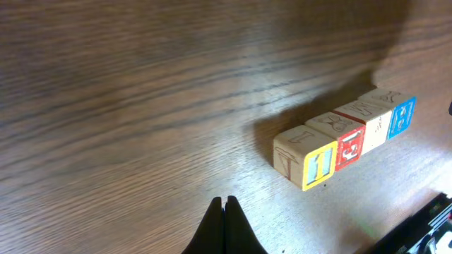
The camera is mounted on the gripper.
### how far away is the red-faced block at pixel x=333, y=124 from the pale block at pixel x=305, y=148
(Unit: cm) Round it.
The direct distance between the pale block at pixel x=305, y=148 and the red-faced block at pixel x=333, y=124 works out to 4 cm.

### From this photo, how wide is the pale block at pixel x=305, y=148? (Unit: cm) Round it.
The pale block at pixel x=305, y=148 is roughly 5 cm across.

### What is the depth value of the pale block at pixel x=305, y=148? (Unit: cm) Round it.
From the viewpoint of this photo, the pale block at pixel x=305, y=148 is 15 cm away.

